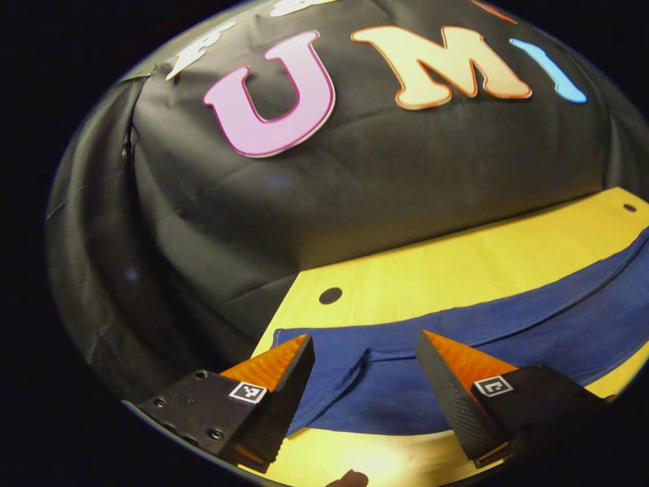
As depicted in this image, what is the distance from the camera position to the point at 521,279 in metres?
0.232

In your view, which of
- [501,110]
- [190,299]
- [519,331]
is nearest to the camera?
[519,331]

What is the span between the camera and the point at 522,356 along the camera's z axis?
127mm

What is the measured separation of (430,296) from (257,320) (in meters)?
0.689

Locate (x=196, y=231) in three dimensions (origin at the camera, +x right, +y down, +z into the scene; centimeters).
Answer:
(-40.5, -4.3, 59.4)

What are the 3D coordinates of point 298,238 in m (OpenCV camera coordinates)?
(-0.067, -0.015, 0.549)

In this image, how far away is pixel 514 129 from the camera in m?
0.264

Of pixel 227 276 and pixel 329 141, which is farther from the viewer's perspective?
pixel 227 276

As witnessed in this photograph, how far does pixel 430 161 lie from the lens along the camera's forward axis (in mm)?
361

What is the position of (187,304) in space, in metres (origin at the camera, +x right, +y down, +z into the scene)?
(-0.500, 0.235, 0.634)

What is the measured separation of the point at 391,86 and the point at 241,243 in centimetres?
57.3

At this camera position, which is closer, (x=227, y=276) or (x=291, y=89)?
(x=291, y=89)

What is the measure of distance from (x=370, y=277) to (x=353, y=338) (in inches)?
7.10

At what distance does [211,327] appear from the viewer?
68.0cm

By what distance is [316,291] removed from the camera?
0.502 metres

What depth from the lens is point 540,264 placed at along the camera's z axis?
22.6 centimetres

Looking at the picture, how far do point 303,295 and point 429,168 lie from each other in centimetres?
43.1

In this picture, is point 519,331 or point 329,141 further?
point 329,141

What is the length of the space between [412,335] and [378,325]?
64mm

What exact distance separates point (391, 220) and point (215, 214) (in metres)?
0.467

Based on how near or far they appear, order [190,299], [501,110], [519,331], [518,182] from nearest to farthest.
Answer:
[519,331] < [501,110] < [518,182] < [190,299]

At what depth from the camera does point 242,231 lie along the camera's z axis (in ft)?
1.884

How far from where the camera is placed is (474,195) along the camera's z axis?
1.228 ft
